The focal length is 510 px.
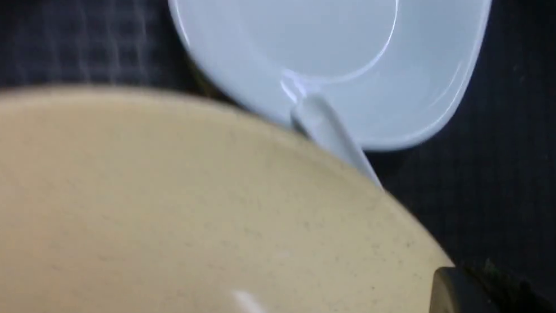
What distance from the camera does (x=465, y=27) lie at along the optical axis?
0.22 metres

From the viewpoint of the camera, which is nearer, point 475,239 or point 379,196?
point 379,196

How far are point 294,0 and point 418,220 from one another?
0.385 ft

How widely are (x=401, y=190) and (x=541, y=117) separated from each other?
0.09m

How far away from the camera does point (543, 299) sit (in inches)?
3.87

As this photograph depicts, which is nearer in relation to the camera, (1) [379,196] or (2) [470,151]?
(1) [379,196]

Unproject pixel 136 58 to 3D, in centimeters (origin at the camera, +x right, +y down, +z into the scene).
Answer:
(-5.8, -4.0, 21.3)

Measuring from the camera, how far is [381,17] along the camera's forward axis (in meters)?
0.24

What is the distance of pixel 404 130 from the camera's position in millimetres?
207

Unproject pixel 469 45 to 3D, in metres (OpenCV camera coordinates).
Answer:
(0.081, -0.047, 0.216)

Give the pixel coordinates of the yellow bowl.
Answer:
(149,223)

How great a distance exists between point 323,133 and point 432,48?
0.07 metres

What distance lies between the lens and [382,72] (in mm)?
229

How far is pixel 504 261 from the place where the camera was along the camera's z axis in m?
0.25

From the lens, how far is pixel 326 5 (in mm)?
233

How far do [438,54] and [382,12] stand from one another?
0.04 m

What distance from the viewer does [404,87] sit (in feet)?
0.72
